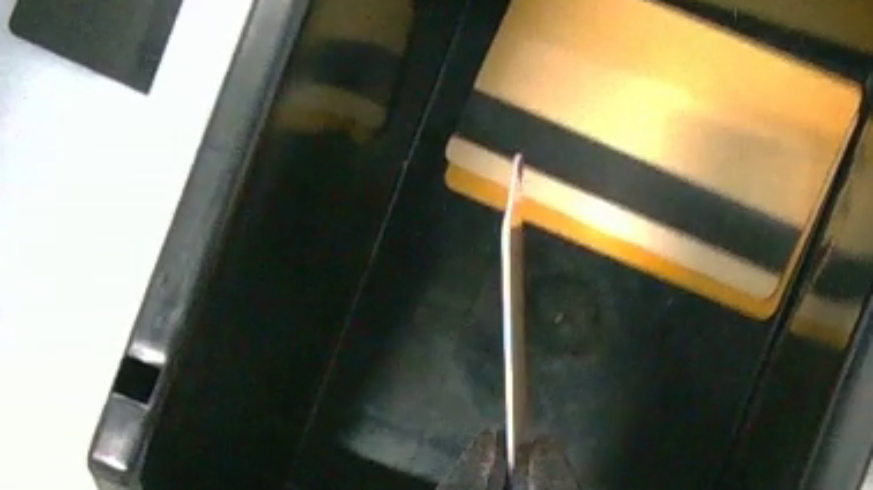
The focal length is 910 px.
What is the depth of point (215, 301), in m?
0.155
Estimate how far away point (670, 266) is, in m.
0.215
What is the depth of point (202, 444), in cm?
17.1
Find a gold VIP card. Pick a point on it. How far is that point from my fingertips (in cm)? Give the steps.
Where the fingertips would meet: pixel (534, 445), depth: about 14.9 cm
Gold VIP card: pixel (682, 146), depth: about 21.4 cm
Ahead = object depth - fingertip depth = 21.4 - 14.9 = 6.5 cm
Right of the fingertips: about 3.4 cm
Down from the fingertips: about -6.3 cm
Distance = sqrt(ahead^2 + right^2 + down^2) = sqrt(6.5^2 + 3.4^2 + (-6.3)^2) = 9.7 cm
